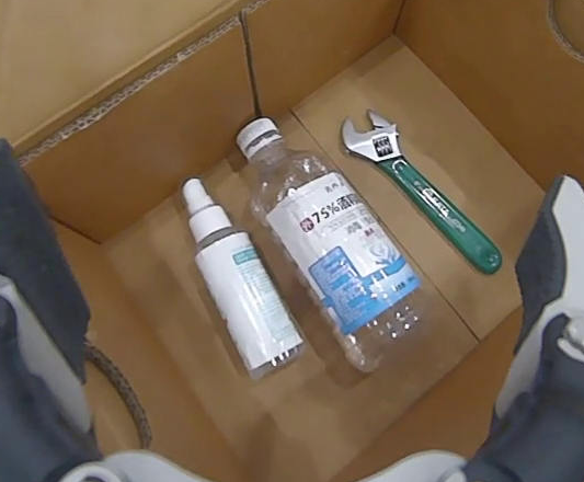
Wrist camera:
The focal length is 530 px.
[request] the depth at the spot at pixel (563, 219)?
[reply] I'd say 4.3 in.
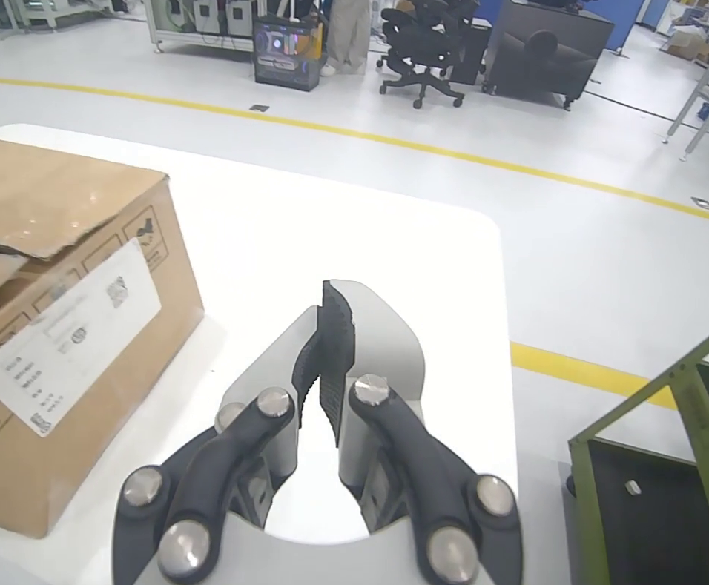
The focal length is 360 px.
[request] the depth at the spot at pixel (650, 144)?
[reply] I'd say 110.5 in.
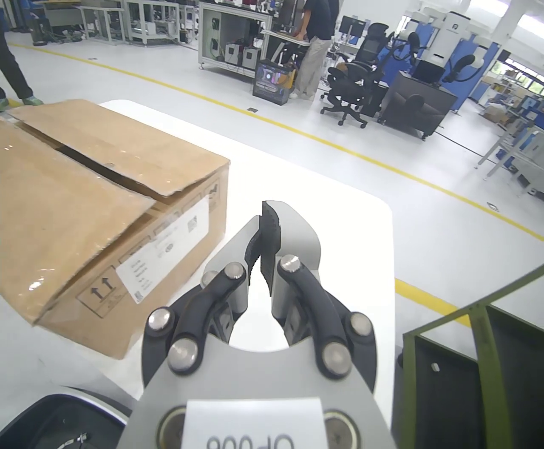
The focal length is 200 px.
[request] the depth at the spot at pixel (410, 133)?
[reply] I'd say 116.0 in.
